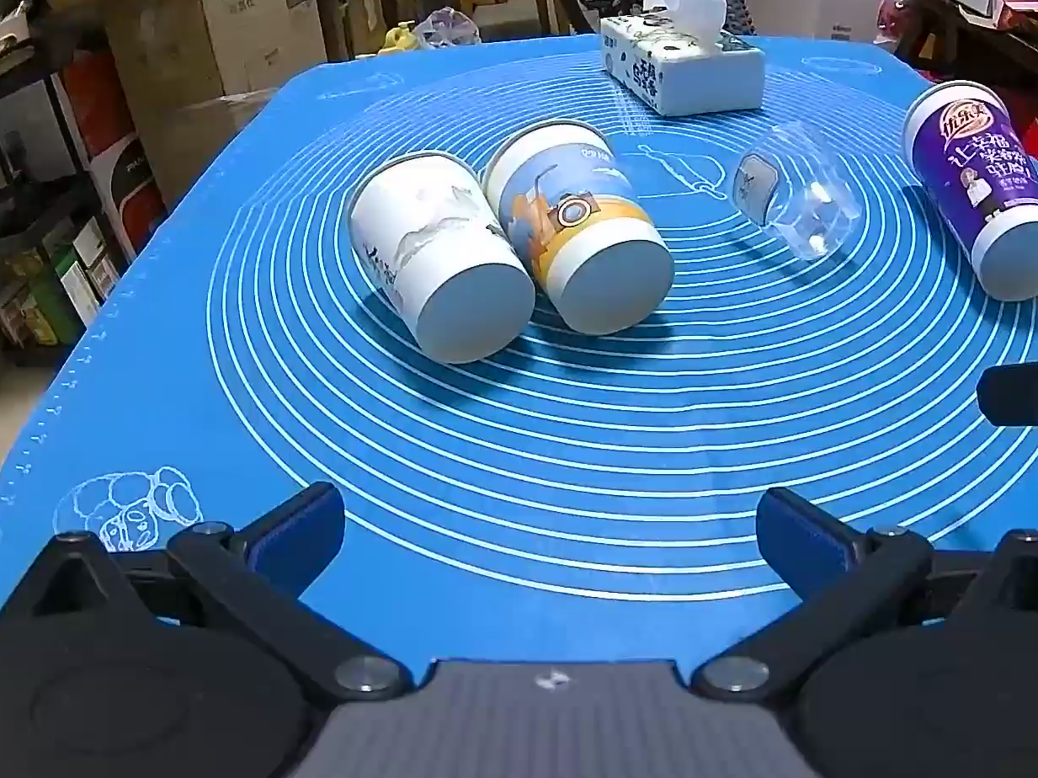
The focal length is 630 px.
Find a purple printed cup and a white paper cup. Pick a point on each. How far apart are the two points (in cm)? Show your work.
Purple printed cup: at (962, 149), depth ≈ 27.1 cm
White paper cup: at (428, 240), depth ≈ 23.2 cm
Gap in the image plane ≈ 27.0 cm
Depth gap = 27.1 - 23.2 = 3.9 cm
Distance = sqrt(gap in the image plane^2 + depth gap^2) = sqrt(27.0^2 + 3.9^2) = 27.3 cm
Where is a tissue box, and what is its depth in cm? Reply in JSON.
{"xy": [681, 77], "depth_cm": 41.1}
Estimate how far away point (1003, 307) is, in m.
0.26
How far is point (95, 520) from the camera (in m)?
0.20
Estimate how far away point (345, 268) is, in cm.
31.5
